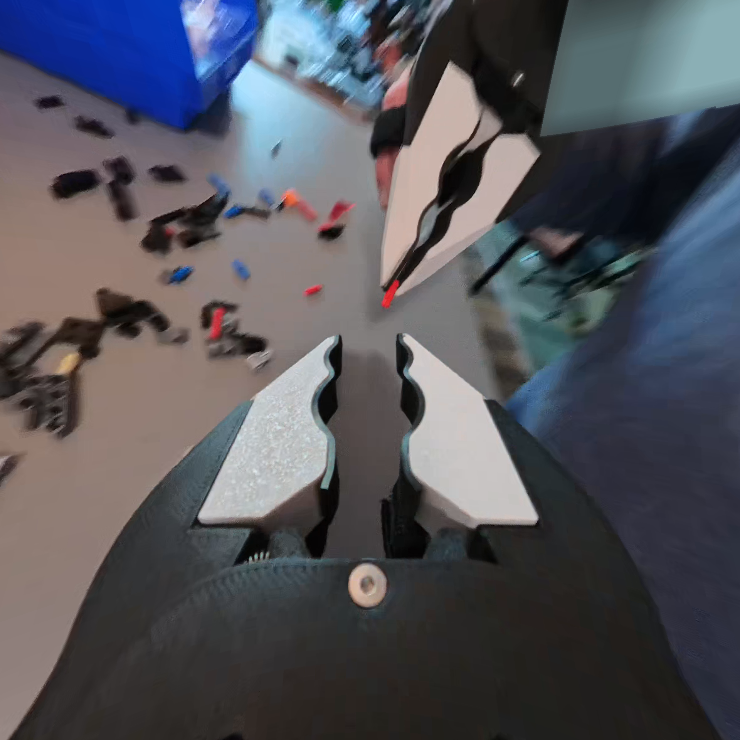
1. What's the camera depth reading for the blue bin located at <120, 52> (mm)?
245
2. In this picture, how far from the camera is the red pin located at <390, 293> (mm)?
165
3. I want to know how far the point at <586, 512> is from the camera. Measure in mm.
64
4. the point at <367, 485> or the point at <84, 63> nearer to camera
point at <367, 485>
5. In this photo, does the point at <379, 505> lie less than 84 millimeters from the point the shot was taken from? Write 1 for yes and 0 for no.
0
6. camera to the point at <63, 400> distance pls
Measure in mm.
145
